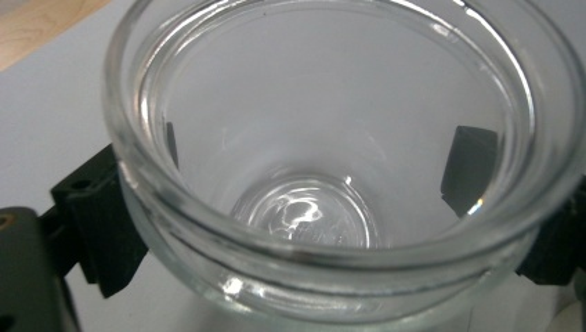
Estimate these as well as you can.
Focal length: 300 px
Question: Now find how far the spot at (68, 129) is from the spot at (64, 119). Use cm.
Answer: roughly 0.9 cm

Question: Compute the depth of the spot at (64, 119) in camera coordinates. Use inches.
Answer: It's roughly 6.9 in from the lens.

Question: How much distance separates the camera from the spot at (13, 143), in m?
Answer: Depth: 0.166 m.

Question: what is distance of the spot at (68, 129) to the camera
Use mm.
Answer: That's 171 mm.

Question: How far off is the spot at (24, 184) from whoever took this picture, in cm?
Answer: 15.3 cm.

